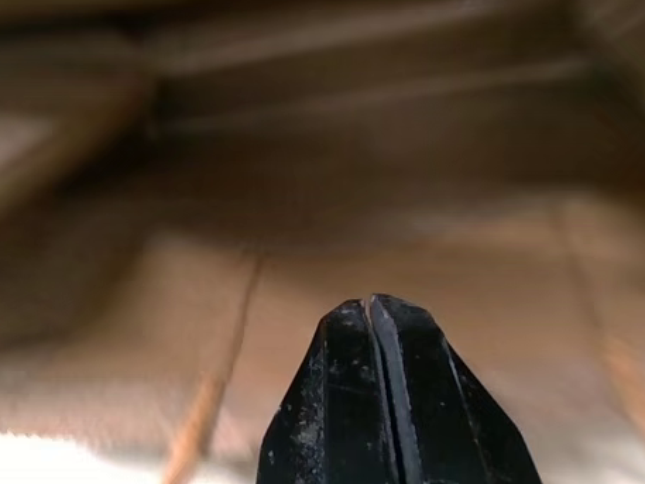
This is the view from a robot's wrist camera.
How far off is the spot at column 333, row 345 from whoever took this picture in cm? Reply in plain English.
The depth is 7.6 cm.
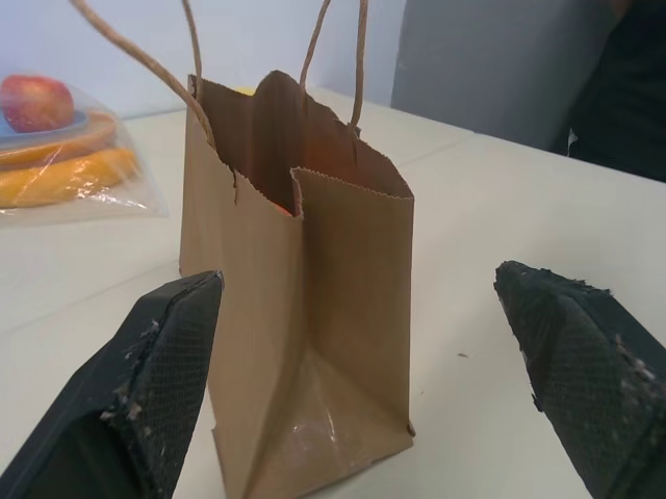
How far off is the spot at column 79, row 370 from whoever took this picture in cm? Reply in plain English.
The depth is 6.3 cm.
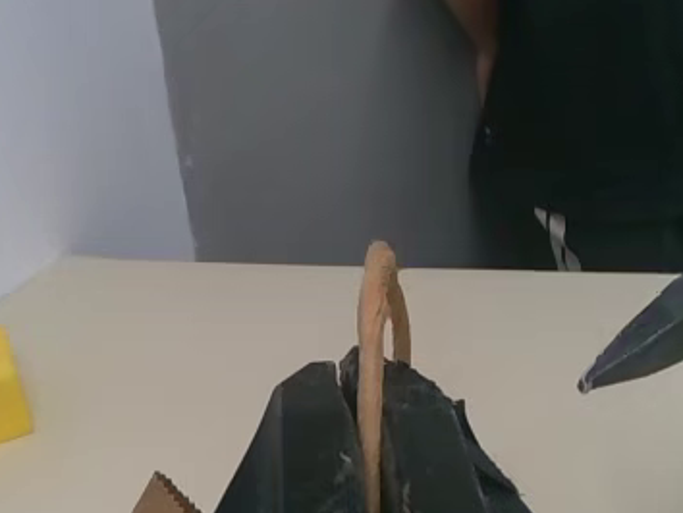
How far off is the spot at column 610, row 353 from whoever took this picture in cm? Reply in plain English.
The depth is 17.8 cm.
